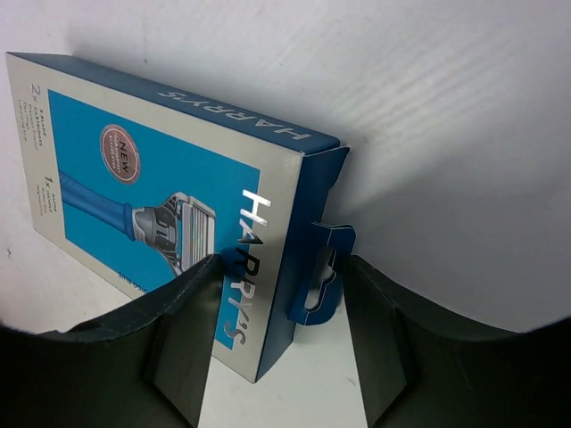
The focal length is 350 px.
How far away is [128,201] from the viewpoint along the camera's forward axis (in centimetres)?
16.8

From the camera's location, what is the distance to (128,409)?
0.220ft

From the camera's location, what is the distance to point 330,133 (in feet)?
0.461

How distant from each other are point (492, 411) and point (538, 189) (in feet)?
0.291

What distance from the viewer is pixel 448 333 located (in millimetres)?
64

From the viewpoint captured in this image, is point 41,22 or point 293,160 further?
point 41,22

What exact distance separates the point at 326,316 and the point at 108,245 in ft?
0.401

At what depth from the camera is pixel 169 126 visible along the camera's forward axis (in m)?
0.139

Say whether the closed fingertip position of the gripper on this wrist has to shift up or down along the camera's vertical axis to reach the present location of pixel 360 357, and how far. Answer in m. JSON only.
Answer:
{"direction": "down", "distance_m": 0.028}

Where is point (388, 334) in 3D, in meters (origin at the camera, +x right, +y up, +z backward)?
(0.025, -0.029, -0.082)

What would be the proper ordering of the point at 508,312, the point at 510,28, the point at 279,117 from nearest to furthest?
the point at 510,28 → the point at 508,312 → the point at 279,117

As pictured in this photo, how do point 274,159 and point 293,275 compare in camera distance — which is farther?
point 293,275

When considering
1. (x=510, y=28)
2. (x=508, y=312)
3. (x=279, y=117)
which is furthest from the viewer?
(x=279, y=117)

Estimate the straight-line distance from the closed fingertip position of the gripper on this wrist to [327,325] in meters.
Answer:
0.048

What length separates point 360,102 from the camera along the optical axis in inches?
5.14

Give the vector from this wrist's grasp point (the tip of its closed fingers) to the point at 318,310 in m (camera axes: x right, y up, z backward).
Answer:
(0.018, -0.023, -0.002)

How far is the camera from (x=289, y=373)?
0.632 ft

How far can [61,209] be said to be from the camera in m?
0.205

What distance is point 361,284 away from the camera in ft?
0.366

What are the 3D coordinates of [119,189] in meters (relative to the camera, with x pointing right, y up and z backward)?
(-0.079, 0.011, -0.168)

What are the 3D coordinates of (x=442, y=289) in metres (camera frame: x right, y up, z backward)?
(0.061, -0.029, -0.135)

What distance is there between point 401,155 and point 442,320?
2.74 inches

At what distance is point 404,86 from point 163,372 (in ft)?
0.375

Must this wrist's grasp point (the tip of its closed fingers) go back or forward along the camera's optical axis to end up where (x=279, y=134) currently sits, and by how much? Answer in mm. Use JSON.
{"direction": "back", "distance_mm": 21}

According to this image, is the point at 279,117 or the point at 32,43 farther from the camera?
the point at 32,43

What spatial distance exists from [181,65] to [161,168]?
0.058 meters

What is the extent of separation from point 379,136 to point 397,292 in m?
0.060
